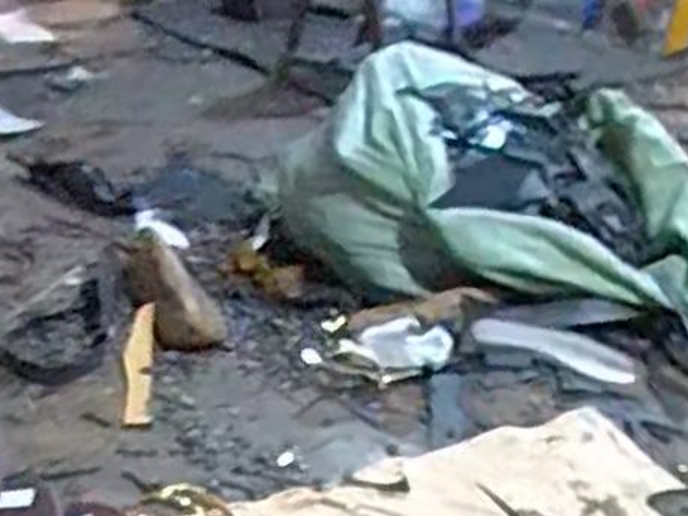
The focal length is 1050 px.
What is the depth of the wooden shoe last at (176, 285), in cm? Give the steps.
Edges: (136, 234), (206, 348)
Actual span ≈ 17.8 cm
Span in the image = √((206 - 136)² + (348 - 234)²) = 134 px
Distance from the camera = focal length · actual span / span in the image = 1050 · 17.8 / 134 = 139.5 cm
